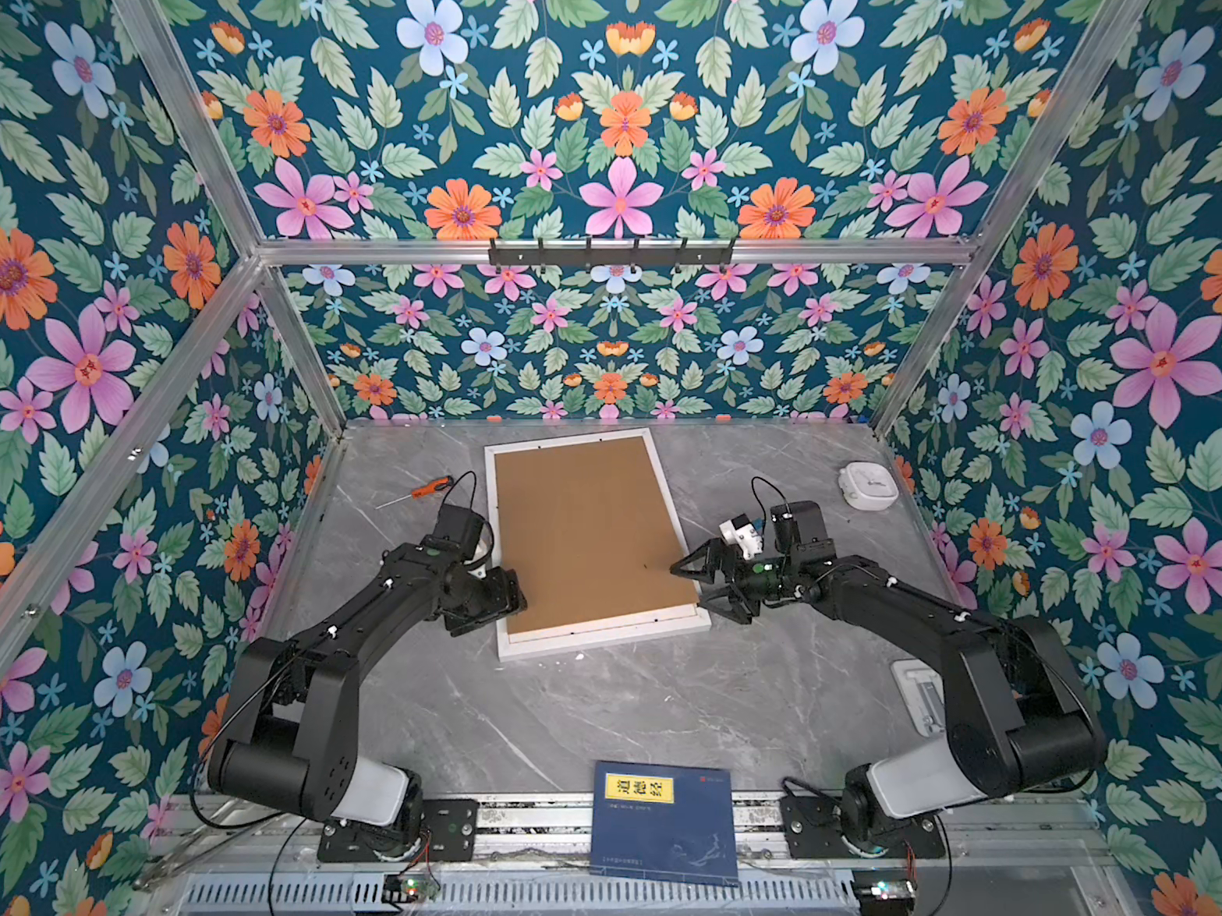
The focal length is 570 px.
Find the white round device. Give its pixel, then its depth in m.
(866, 486), 1.074 m
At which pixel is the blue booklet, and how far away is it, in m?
(671, 823), 0.750 m
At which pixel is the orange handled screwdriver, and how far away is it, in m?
(443, 482), 1.094 m
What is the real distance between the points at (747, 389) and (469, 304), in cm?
58.9
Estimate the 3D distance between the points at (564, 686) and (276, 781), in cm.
50.0
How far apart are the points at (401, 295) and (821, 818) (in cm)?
104.1
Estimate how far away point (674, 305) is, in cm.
104.9
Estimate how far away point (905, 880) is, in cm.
71.3
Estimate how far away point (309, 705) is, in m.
0.437
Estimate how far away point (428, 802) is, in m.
0.767
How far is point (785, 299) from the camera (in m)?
1.038
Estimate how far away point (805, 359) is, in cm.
114.1
